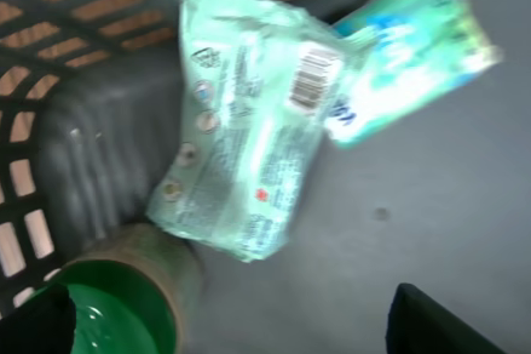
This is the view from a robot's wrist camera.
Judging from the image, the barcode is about 2.7cm long.
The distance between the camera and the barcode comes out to 15.7cm.
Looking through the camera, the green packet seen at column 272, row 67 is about 16.0cm away.
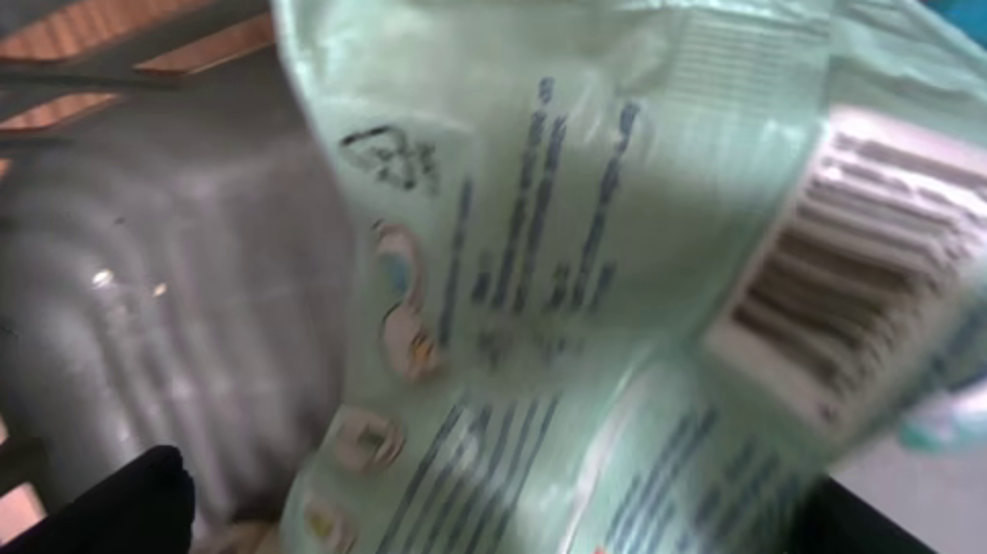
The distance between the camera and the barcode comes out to 5.4cm.
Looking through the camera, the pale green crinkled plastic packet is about 5.9cm away.
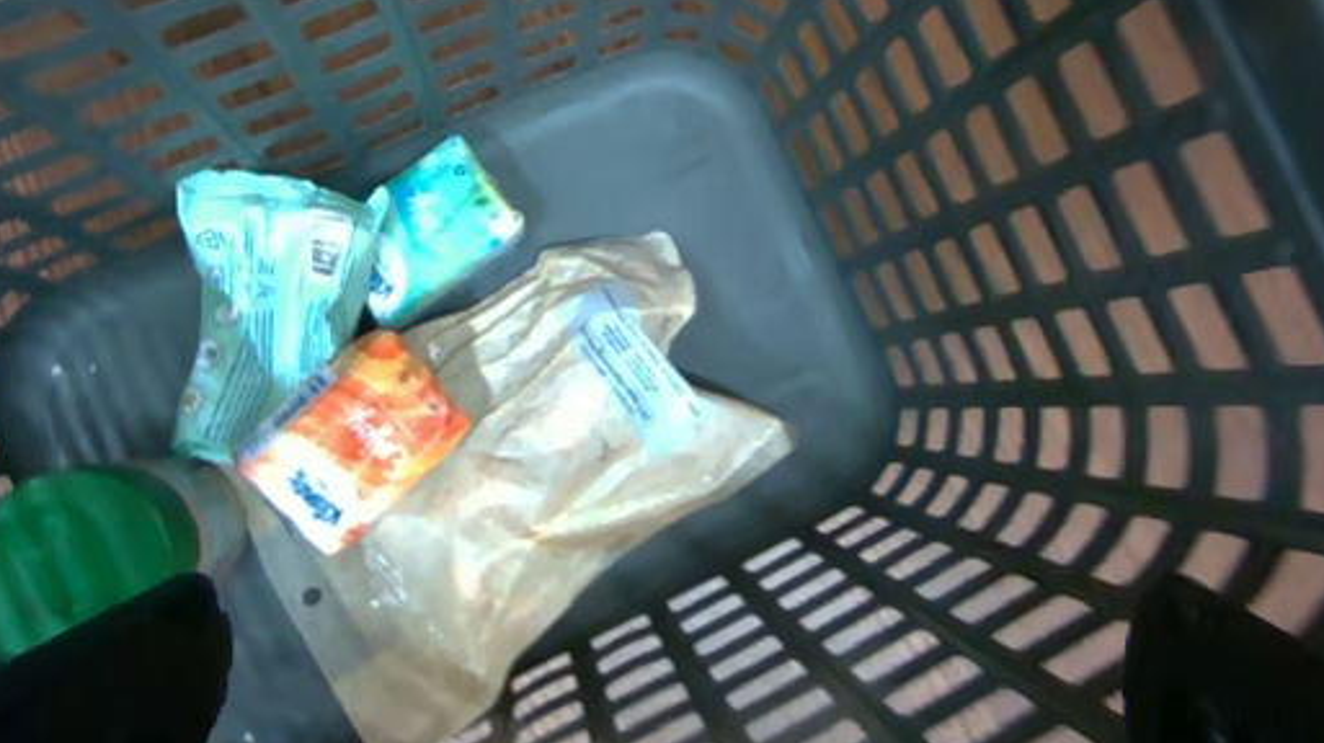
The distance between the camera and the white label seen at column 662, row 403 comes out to 32.7cm.
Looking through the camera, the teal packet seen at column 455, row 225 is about 34.8cm away.
